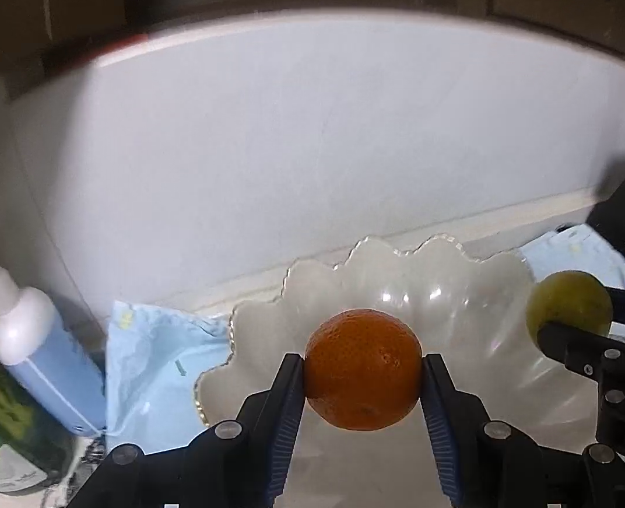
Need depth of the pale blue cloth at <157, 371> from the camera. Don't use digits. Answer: twenty-six centimetres
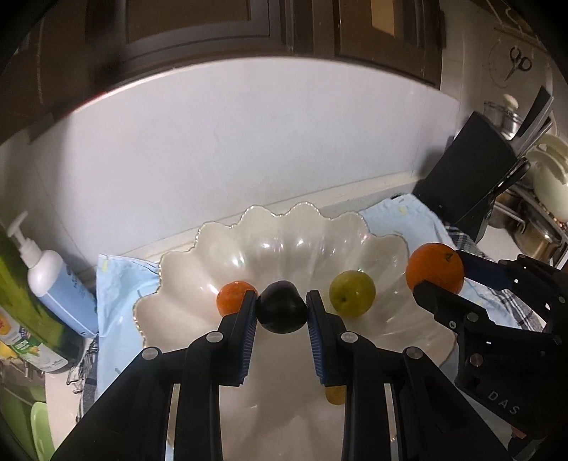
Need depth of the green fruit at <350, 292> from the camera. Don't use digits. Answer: twenty centimetres
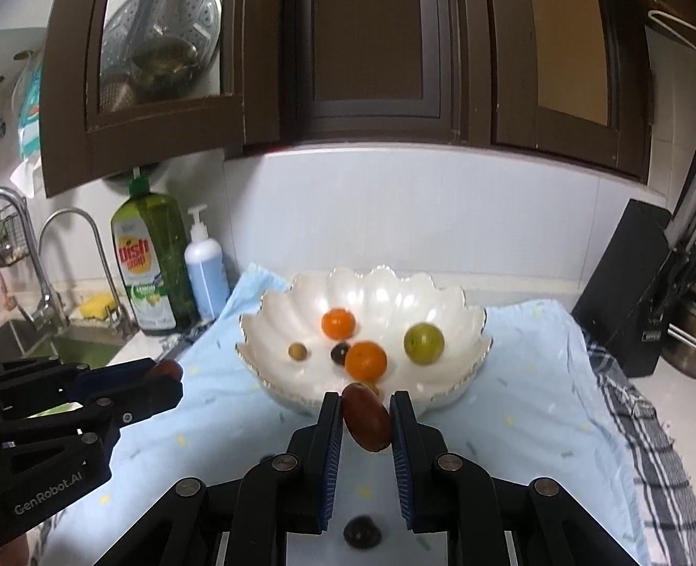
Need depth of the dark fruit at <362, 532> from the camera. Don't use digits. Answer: eighteen centimetres
